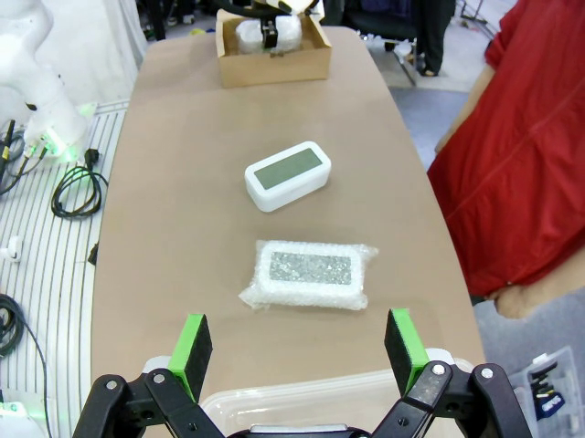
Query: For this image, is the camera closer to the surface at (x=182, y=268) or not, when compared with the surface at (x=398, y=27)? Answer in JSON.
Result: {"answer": true}
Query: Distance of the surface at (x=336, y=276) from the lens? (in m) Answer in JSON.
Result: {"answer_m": 0.435}
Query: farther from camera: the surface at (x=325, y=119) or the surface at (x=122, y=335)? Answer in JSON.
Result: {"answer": "surface at (x=325, y=119)"}
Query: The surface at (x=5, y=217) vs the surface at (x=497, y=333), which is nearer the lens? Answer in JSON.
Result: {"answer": "surface at (x=5, y=217)"}
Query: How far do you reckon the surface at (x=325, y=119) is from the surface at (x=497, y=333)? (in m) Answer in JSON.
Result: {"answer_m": 1.361}
